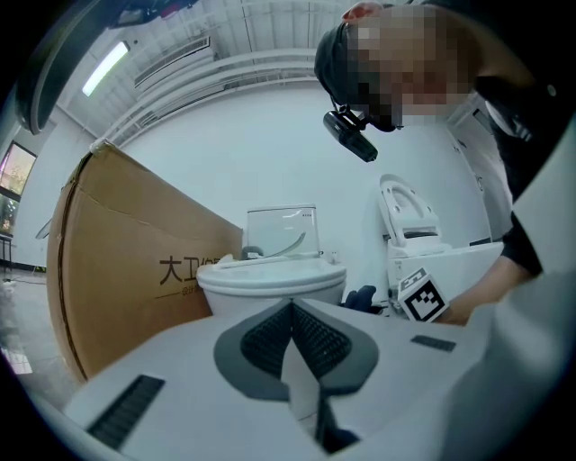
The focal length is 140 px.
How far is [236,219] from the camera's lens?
898mm

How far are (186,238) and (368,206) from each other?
103.9 cm

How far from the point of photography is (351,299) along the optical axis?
0.740 feet

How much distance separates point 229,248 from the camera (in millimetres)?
647

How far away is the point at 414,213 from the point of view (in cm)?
67.9

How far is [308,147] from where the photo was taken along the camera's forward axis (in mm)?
1000

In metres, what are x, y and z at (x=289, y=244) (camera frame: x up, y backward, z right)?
(-0.061, -0.626, 0.005)

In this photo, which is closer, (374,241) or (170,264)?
(170,264)

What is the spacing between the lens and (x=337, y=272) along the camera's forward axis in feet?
0.70

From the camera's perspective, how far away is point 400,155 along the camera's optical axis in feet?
3.17

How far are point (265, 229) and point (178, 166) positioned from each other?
121.4cm

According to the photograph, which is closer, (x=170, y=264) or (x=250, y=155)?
(x=170, y=264)

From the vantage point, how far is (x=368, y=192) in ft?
2.95

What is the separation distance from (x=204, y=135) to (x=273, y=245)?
1410 mm

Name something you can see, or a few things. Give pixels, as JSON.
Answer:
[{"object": "brown cardboard box", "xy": [118, 279]}]

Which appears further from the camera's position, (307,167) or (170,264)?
(307,167)

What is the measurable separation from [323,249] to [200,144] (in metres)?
1.50

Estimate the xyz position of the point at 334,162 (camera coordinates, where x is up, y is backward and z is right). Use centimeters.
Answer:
(53.3, -95.8, 35.6)
